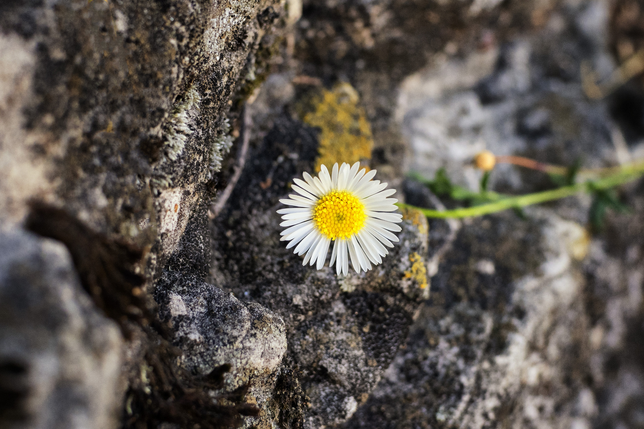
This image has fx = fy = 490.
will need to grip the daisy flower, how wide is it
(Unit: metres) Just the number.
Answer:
0.017
